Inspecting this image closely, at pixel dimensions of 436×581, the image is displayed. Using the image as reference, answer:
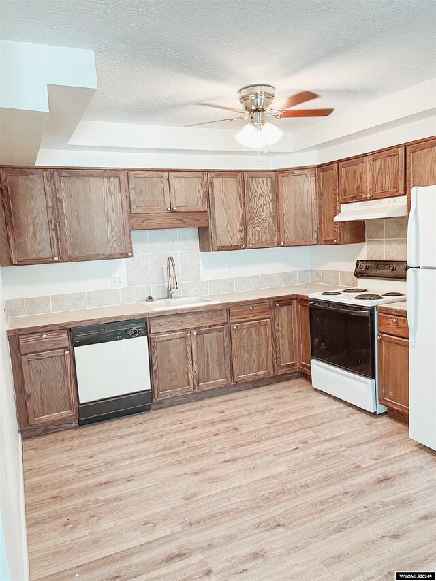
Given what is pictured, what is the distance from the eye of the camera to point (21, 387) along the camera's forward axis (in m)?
3.47

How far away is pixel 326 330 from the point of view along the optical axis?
4.07 meters

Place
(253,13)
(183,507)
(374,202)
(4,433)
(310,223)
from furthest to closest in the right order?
(310,223) → (374,202) → (183,507) → (253,13) → (4,433)

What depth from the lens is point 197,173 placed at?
424 cm

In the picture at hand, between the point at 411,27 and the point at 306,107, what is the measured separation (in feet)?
4.54

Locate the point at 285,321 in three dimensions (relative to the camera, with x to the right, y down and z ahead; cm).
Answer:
(69, 31, 448)

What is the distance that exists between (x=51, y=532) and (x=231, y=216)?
3074mm

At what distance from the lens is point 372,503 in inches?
96.5

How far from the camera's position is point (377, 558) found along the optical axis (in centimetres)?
204

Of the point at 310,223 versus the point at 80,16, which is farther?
the point at 310,223

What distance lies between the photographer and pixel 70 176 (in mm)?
3752

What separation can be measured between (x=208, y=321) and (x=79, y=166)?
5.90ft

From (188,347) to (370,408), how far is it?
5.42 feet

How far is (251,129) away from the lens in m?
2.99

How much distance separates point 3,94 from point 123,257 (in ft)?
6.71

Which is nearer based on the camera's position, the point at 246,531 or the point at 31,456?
the point at 246,531

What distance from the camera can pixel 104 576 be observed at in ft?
6.71

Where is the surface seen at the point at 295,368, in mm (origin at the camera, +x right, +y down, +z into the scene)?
(808, 819, 4578)

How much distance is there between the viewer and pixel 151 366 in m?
3.92

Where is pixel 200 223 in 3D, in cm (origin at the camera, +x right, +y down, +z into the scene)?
(-17, -66, 429)

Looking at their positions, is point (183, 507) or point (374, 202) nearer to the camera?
point (183, 507)

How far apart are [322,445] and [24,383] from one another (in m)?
2.34

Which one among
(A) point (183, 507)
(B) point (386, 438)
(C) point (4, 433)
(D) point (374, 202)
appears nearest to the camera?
(C) point (4, 433)
